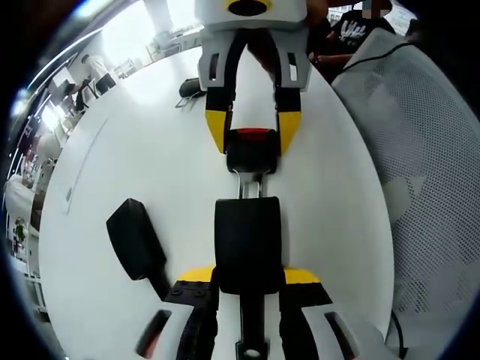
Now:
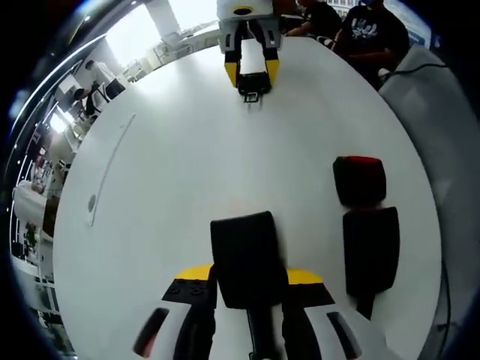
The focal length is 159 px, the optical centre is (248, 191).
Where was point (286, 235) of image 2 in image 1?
[174, 222]
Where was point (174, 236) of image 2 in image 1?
hidden
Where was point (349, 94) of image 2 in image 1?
hidden
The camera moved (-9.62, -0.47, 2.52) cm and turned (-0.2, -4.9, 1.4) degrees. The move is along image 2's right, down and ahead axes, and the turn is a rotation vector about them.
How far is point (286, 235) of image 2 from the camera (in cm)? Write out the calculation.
In image 1: (174, 222)
Lens distortion: too large to triangulate
Estimated depth: about 13.2 cm
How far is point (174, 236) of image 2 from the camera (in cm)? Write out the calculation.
In image 1: hidden, so can't triangulate
Estimated depth: about 14.9 cm
